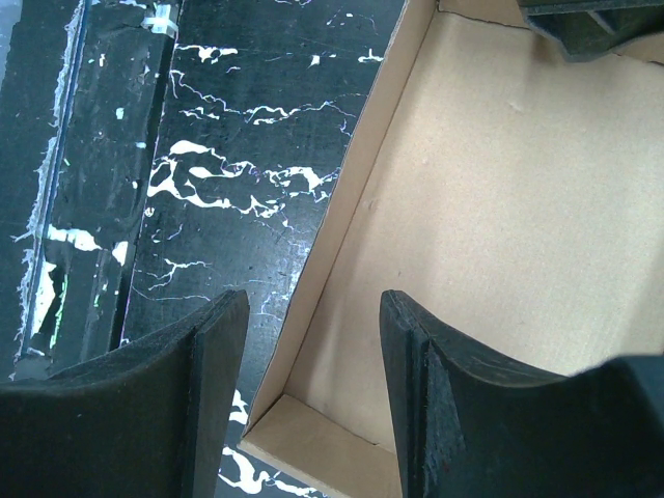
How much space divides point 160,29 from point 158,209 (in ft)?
0.403

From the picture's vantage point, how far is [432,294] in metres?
0.229

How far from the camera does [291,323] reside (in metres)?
0.202

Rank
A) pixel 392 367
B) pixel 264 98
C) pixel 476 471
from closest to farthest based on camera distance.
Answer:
pixel 476 471 → pixel 392 367 → pixel 264 98

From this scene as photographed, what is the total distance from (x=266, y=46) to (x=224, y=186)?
0.304 feet

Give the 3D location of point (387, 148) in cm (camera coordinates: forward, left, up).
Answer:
(23.8, -3.2, 6.1)

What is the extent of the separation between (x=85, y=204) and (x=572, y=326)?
12.16 inches

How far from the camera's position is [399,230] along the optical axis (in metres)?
0.234

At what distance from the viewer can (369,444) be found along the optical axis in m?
0.226

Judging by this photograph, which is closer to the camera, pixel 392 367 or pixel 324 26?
pixel 392 367

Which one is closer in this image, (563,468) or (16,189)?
(563,468)

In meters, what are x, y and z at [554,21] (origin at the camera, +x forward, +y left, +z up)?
(0.171, -0.094, 0.098)

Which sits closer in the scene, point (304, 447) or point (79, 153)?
point (304, 447)

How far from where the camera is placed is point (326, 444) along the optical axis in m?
0.205

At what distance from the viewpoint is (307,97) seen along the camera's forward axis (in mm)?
250

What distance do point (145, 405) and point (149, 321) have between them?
0.204 m

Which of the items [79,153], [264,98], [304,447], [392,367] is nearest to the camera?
[392,367]

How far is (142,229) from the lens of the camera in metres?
0.263

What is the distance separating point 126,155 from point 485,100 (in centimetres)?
23.0

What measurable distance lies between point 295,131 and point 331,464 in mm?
185

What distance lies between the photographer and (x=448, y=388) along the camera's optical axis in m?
0.078

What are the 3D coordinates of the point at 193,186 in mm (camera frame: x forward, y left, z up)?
(259, 89, 42)

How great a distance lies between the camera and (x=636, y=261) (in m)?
0.213
